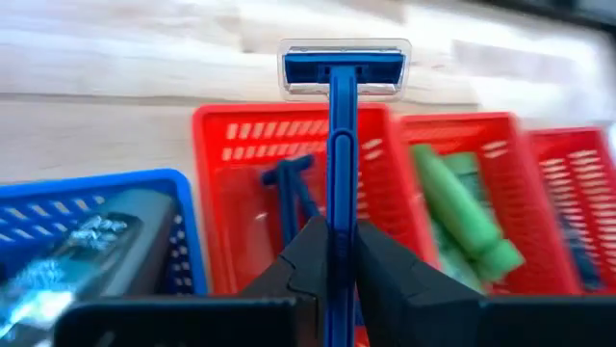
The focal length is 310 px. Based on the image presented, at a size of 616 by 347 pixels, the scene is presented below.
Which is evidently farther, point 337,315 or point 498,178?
point 498,178

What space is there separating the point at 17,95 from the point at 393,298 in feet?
0.78

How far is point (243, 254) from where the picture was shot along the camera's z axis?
204 mm

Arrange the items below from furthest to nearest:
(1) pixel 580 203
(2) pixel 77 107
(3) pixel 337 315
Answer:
1. (1) pixel 580 203
2. (2) pixel 77 107
3. (3) pixel 337 315

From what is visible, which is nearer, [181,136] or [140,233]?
[140,233]

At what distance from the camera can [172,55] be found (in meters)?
0.23

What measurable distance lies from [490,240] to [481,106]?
0.21m

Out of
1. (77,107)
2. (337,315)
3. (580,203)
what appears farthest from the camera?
(580,203)

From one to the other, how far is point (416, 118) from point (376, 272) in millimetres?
160

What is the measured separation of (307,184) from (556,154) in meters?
0.25

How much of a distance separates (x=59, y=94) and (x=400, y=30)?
332mm

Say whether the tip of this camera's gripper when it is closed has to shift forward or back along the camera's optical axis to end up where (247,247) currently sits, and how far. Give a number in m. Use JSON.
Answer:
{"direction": "forward", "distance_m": 0.097}

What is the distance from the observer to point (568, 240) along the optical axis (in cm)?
27.6

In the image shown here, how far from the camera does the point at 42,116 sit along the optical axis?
0.611ft

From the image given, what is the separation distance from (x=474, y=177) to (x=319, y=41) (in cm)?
18.8

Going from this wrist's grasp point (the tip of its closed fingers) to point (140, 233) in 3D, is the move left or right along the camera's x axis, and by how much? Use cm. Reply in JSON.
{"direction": "left", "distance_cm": 7.3}

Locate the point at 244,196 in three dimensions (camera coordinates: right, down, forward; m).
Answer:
(-0.045, 0.014, 0.215)

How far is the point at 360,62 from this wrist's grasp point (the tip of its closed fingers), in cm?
5.6

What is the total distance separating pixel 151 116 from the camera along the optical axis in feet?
0.70

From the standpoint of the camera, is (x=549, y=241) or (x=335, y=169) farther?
(x=549, y=241)

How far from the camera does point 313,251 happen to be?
78mm

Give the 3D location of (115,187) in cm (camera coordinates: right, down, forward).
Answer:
(-8.3, 0.5, 13.2)

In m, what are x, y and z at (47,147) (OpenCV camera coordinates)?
(-0.156, -0.017, 0.182)

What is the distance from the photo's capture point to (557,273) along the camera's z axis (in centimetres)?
22.1

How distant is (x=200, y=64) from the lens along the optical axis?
9.54 inches

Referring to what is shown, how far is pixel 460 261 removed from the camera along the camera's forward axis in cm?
22.0

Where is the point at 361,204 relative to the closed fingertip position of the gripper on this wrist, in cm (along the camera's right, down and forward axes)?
(2.6, 0.1, 11.4)
